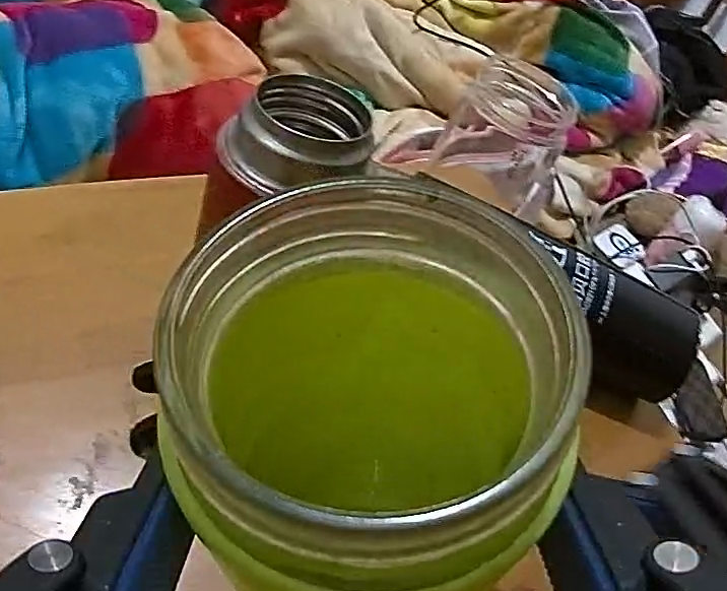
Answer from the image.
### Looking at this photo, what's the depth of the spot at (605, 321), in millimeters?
Depth: 317 millimeters.

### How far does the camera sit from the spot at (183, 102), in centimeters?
I'd say 51.4 centimeters.

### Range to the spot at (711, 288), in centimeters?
The spot at (711, 288) sits about 84.5 centimeters away.

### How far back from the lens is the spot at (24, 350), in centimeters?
24.8 centimeters from the camera.

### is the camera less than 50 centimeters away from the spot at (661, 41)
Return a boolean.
False

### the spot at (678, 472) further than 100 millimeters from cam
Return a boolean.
True

